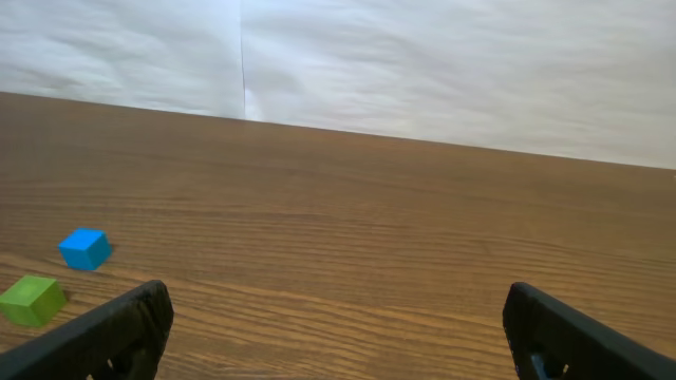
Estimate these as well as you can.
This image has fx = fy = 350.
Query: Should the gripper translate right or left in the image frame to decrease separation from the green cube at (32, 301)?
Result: Left
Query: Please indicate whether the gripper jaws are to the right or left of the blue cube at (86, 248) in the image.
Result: Right
